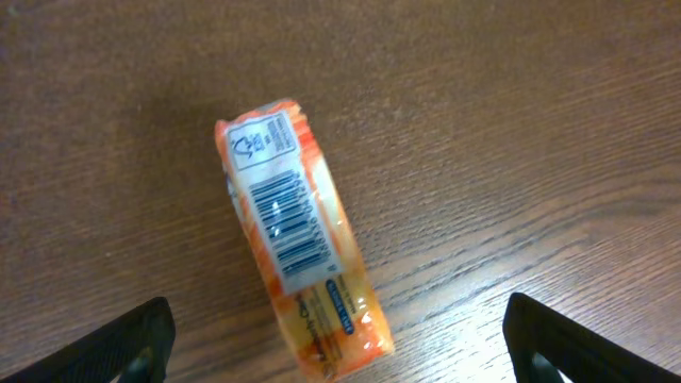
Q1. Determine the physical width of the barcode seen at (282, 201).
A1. 13 mm

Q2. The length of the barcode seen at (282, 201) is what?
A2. 24 mm

